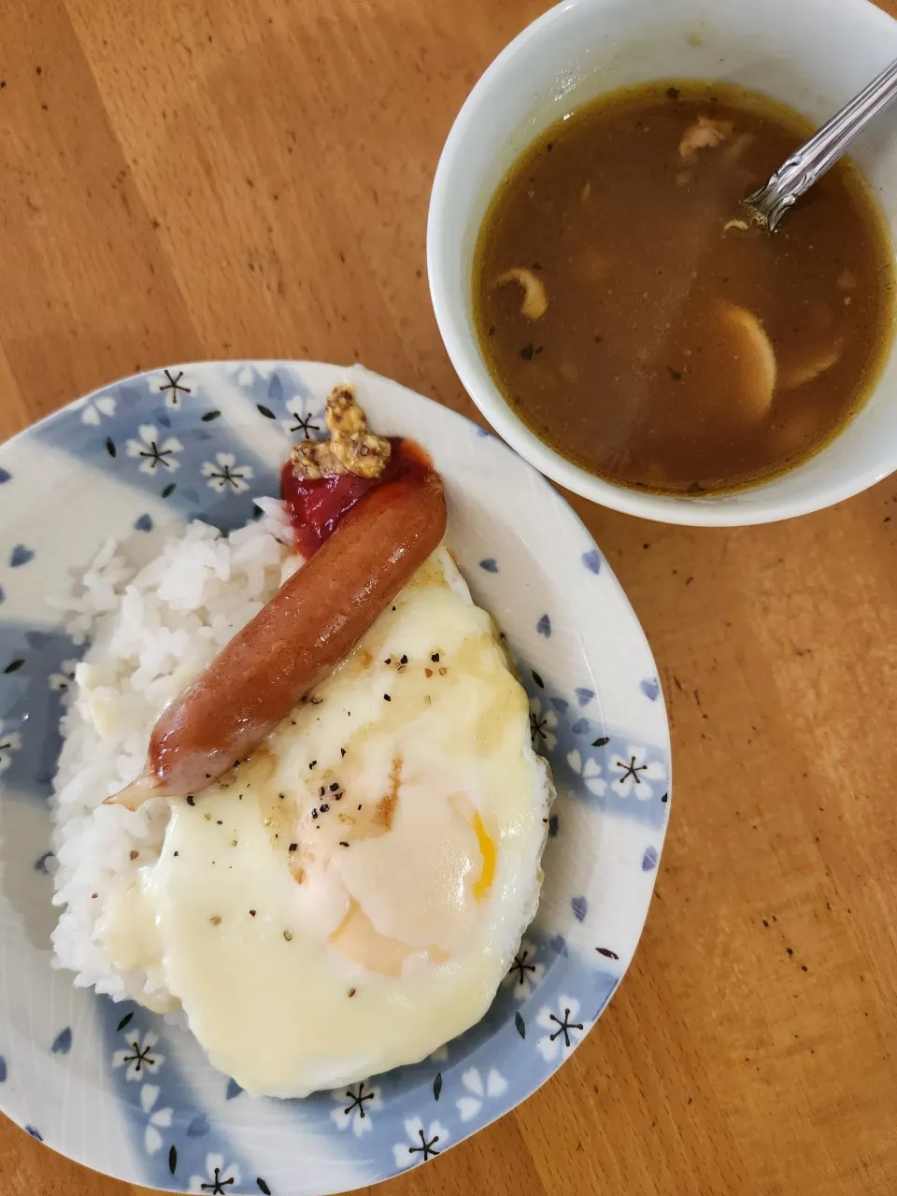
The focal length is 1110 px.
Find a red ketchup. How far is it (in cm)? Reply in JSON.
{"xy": [340, 494], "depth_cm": 28.8}
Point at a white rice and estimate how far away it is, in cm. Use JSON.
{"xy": [131, 700], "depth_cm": 30.3}
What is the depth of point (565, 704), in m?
0.290
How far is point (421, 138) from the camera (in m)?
0.292
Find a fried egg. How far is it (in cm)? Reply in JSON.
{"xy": [354, 859], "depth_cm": 27.4}
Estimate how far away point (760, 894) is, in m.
0.299
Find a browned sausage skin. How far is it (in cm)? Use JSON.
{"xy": [293, 639], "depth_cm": 27.2}
